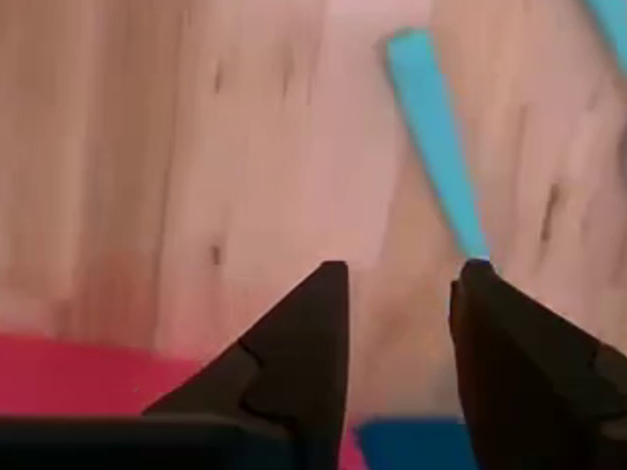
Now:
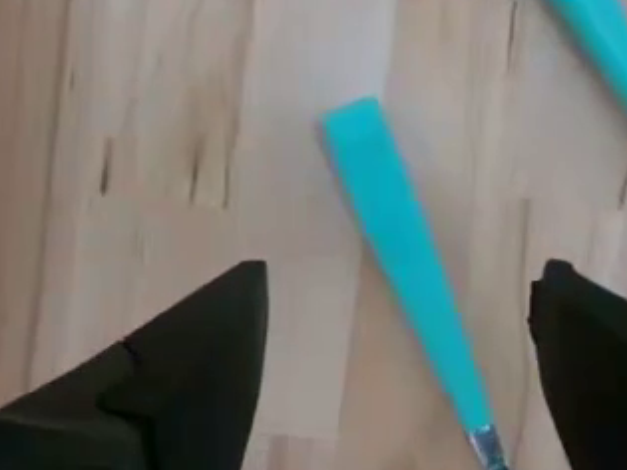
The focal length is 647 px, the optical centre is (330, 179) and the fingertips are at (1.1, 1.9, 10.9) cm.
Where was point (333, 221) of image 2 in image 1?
[385, 118]
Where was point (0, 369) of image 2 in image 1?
[142, 229]
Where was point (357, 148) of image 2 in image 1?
[413, 70]
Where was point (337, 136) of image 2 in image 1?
[394, 59]
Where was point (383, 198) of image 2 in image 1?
[428, 106]
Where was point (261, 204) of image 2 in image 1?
[335, 104]
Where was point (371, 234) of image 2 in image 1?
[414, 130]
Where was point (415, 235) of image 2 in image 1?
[448, 133]
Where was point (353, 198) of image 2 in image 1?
[406, 106]
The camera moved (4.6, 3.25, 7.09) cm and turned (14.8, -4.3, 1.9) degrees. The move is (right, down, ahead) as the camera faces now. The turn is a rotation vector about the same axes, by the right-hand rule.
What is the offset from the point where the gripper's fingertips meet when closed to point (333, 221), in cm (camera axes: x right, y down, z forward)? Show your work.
In image 1: (385, 118)
Lens distortion: small
Corrected for the turn = (385, 118) rotated by (-14.8, 4.3, -1.9) degrees = (436, 284)
Disparity in x = 436 − 333 = 103 px
Pixels from centre = 436 − 330 = 106 px
Depth = (focal length × move right − pixels from centre × move ahead) / disparity = (647 × 4.6 − 106 × 7.09) / 103 = (2976.2 − 751.54) / 103 = 2224.66 / 103 = 21.6 cm
Right of the camera = (x − centre x) × depth / focal length = (333 − 330) × 21.6 / 647 = 0.1 cm
Down from the camera = (y − centre y) × depth / focal length = (221 − 179) × 21.6 / 647 = 1.4 cm
From the fingertips = (right, down, depth) − fingertips = (0.1, 1.4, 21.6) − (1.1, 1.9, 10.9) = (-1.0, -0.5, 10.7) cm
Would the fingertips close on that exact spot? no
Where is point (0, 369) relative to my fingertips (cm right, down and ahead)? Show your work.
In image 1: (142, 229)
Lens distortion: small
Corrected for the turn = (142, 229) rotated by (-14.8, 4.3, -1.9) degrees = (190, 408)
Disparity in x = 190 − 0 = 190 px
Pixels from centre = 190 − 330 = -140 px
Depth = (focal length × move right − pixels from centre × move ahead) / disparity = (647 × 4.6 − (-140) × 7.09) / 190 = (2976.2 − (-992.6)) / 190 = 3968.8 / 190 = 20.9 cm
Right of the camera = (x − centre x) × depth / focal length = (0 − 330) × 20.9 / 647 = -10.7 cm
Down from the camera = (y − centre y) × depth / focal length = (369 − 179) × 20.9 / 647 = 6.1 cm
From the fingertips = (right, down, depth) − fingertips = (-10.7, 6.1, 20.9) − (1.1, 1.9, 10.9) = (-11.8, 4.2, 10.0) cm
Would the fingertips close on that exact spot? no
